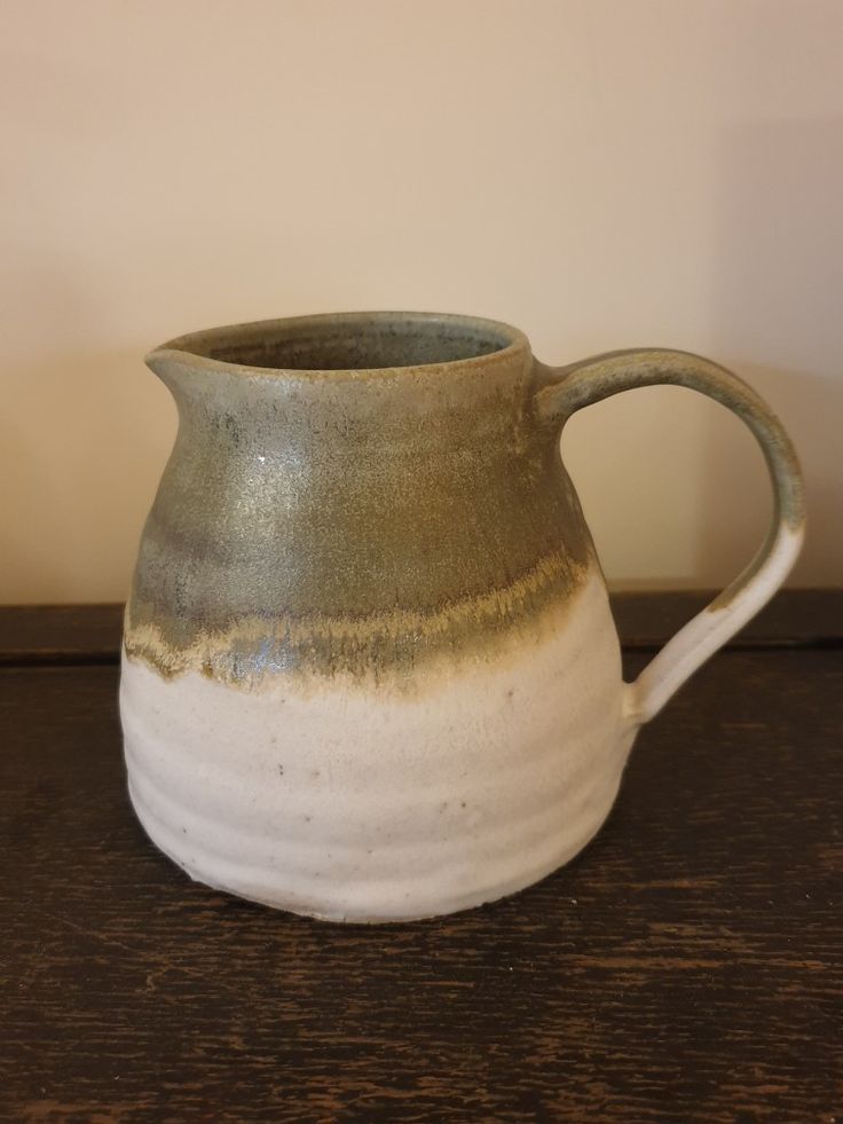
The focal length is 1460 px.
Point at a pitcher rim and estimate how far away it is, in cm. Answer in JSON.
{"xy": [273, 327], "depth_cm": 37.4}
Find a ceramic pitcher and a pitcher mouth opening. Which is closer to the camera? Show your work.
Ceramic pitcher: pixel (391, 611), depth ≈ 31.3 cm
Pitcher mouth opening: pixel (349, 343), depth ≈ 38.5 cm
Comparison: 31.3 < 38.5
Closer to the camera: ceramic pitcher
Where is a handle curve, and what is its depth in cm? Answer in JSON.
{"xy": [781, 476], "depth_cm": 34.5}
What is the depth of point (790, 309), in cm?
47.7
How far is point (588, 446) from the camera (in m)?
0.500
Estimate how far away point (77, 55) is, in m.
0.443
